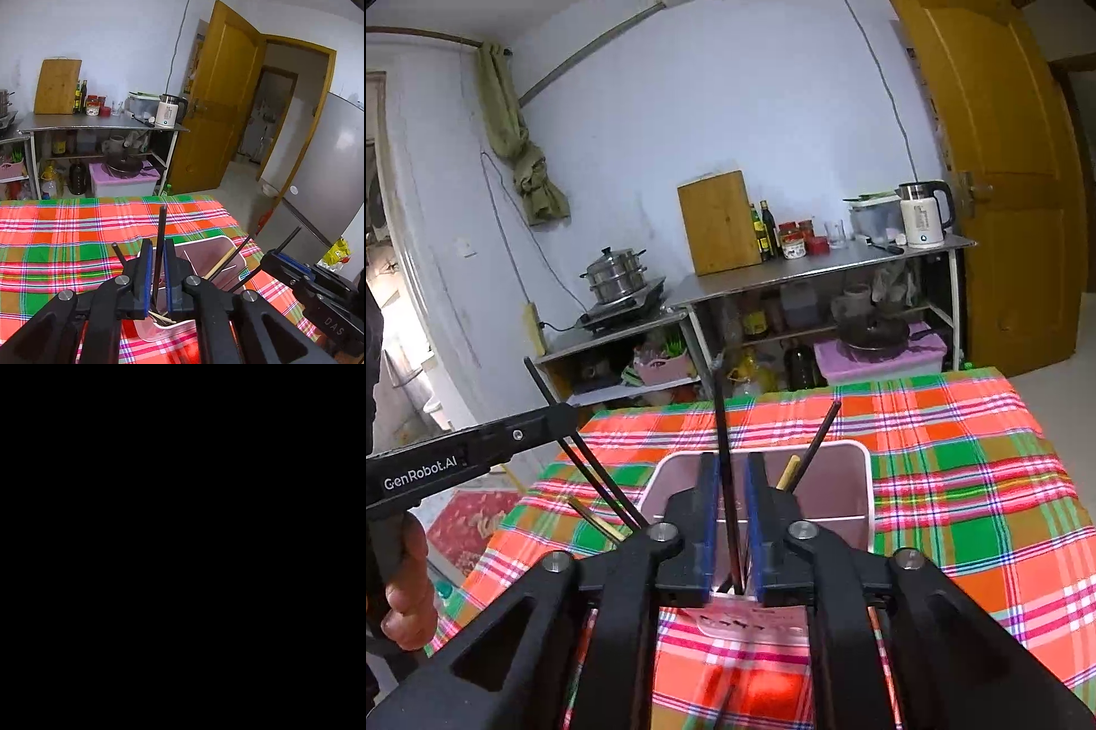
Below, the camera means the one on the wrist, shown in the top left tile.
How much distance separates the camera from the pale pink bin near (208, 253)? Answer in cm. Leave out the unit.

27.5

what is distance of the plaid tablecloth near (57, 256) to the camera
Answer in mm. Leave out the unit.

270

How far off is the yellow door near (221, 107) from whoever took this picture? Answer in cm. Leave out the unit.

161.9

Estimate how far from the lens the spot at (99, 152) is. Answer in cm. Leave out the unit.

139.5

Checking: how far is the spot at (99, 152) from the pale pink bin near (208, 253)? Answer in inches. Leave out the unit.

54.2

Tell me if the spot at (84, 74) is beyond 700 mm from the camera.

yes

